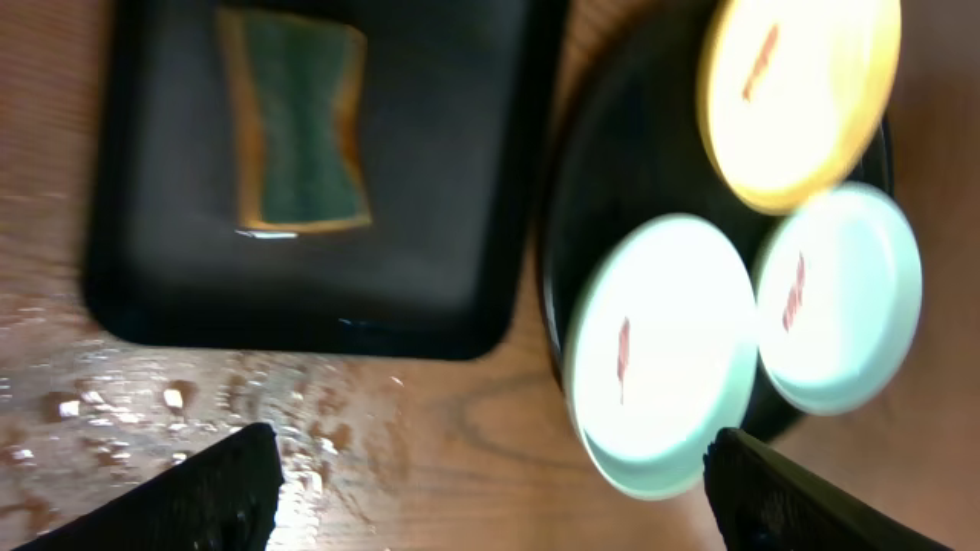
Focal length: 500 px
L/R offset from the gripper to the yellow plate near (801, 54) = 8.7 inches right
the tray near (389, 290) distance (gripper tips) = 7.4 inches
the yellow plate vertical alignment error from the gripper's centerline, hand camera = 2.4 inches up
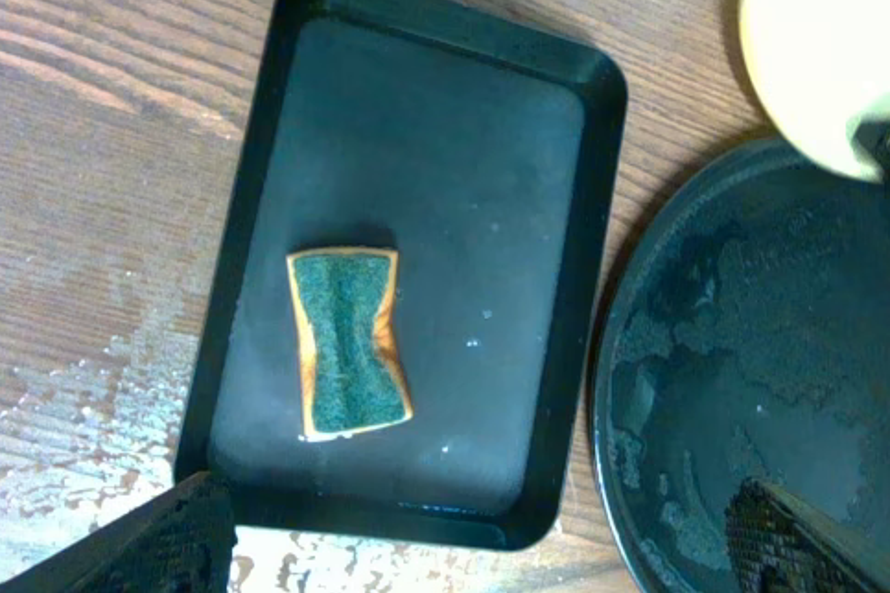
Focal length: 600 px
L/R offset from the gripper to the tray near (437, 120) = 1.0 inches left
the sponge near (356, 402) distance (gripper tips) = 8.2 inches
the tray near (437, 120) vertical alignment error from the gripper's centerline, hand camera = 0.5 inches up
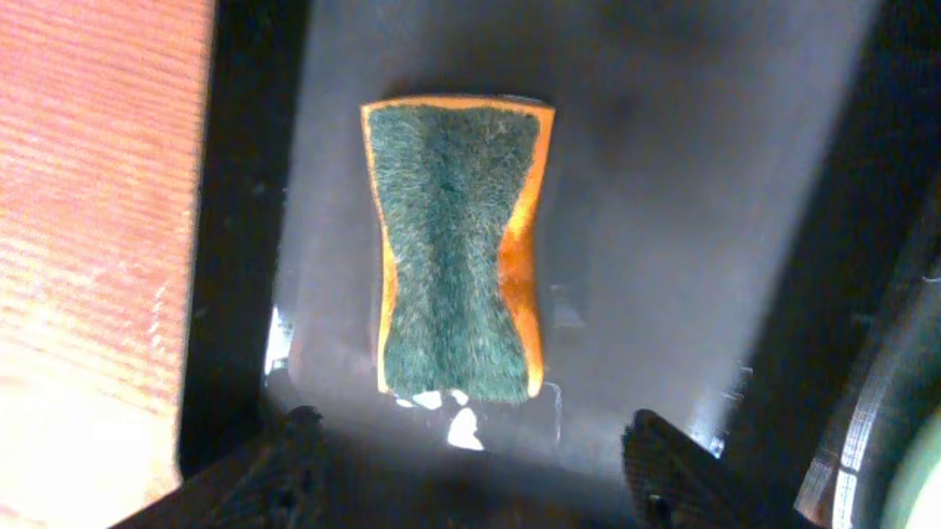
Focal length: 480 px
the sponge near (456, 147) distance (gripper tips) = 3.0 inches
